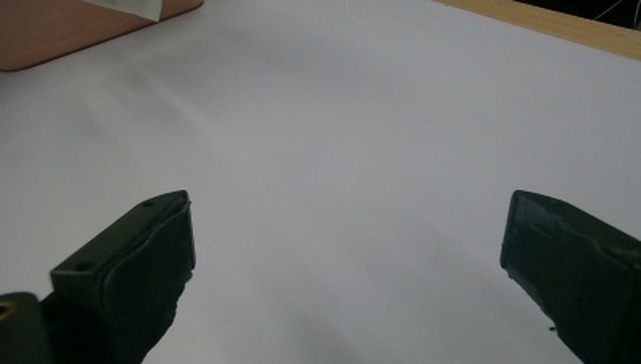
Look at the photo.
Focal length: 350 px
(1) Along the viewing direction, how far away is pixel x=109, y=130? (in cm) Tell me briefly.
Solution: From where the picture was taken, pixel x=109, y=130 is about 27.6 centimetres away.
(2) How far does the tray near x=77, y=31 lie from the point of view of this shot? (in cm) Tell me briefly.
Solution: The tray near x=77, y=31 sits 37.2 centimetres from the camera.
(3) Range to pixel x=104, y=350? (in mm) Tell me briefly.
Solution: Relative to the camera, pixel x=104, y=350 sits at a depth of 56 millimetres.
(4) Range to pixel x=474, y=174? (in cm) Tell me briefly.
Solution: Pixel x=474, y=174 lies at roughly 20.9 centimetres from the camera.
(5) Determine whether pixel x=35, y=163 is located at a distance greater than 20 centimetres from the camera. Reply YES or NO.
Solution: YES.
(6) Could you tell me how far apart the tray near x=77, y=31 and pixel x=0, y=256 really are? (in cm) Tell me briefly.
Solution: distance from the tray near x=77, y=31 to pixel x=0, y=256 is roughly 28.2 centimetres
